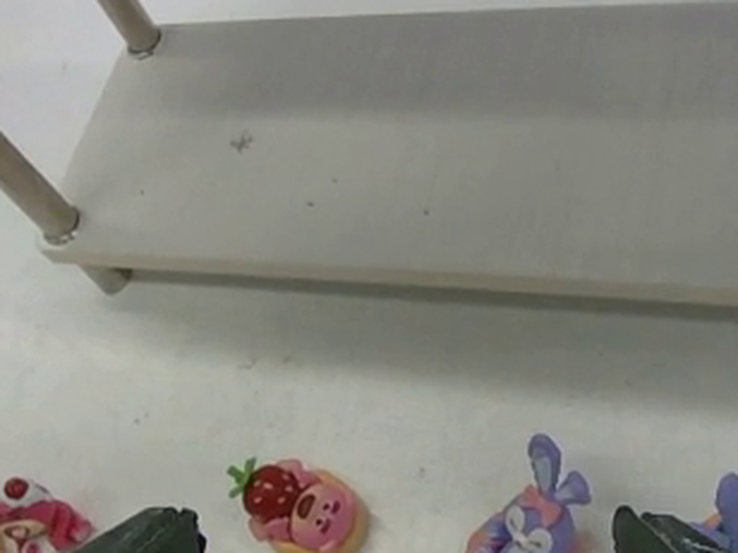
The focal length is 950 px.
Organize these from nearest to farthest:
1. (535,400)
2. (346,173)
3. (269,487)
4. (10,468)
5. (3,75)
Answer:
(269,487) → (535,400) → (346,173) → (10,468) → (3,75)

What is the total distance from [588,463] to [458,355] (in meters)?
0.104

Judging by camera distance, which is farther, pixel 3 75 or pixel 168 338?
pixel 3 75

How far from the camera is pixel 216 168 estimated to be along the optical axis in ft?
2.017

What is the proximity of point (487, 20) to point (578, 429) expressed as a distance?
26.7 cm

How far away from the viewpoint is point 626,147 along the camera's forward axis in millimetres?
526

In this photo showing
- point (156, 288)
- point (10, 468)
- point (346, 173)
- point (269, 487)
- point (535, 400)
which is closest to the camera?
point (269, 487)

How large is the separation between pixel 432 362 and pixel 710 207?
182 millimetres

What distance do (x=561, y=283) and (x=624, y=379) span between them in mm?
72

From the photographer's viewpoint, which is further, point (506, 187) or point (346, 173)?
point (346, 173)

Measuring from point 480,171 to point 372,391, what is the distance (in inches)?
5.71

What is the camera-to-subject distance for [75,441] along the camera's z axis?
616 millimetres

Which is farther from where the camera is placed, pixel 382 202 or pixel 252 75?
pixel 252 75

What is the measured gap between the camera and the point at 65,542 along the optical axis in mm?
563

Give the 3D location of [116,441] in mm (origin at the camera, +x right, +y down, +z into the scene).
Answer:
(-162, 107, 606)

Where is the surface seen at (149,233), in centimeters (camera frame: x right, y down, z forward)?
(-13.7, -2.6, 60.3)

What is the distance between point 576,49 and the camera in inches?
22.64

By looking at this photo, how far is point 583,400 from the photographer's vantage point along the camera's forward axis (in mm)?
523

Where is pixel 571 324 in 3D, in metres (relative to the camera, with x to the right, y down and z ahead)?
(0.119, 0.029, 0.551)

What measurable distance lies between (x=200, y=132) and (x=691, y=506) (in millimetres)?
386

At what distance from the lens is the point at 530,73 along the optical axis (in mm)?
576

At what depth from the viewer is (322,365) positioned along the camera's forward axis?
0.589 m

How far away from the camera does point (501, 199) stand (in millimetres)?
533
